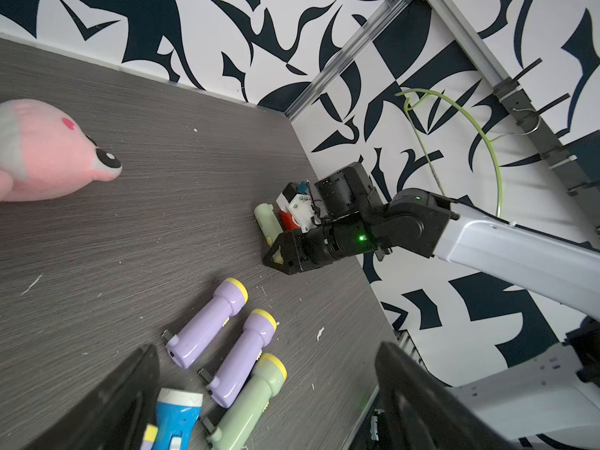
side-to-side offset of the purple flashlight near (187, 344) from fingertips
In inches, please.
Maybe 4 inches left.
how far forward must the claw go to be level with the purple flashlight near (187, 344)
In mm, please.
Approx. 143 millimetres.
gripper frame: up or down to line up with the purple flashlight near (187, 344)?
Move the gripper down.
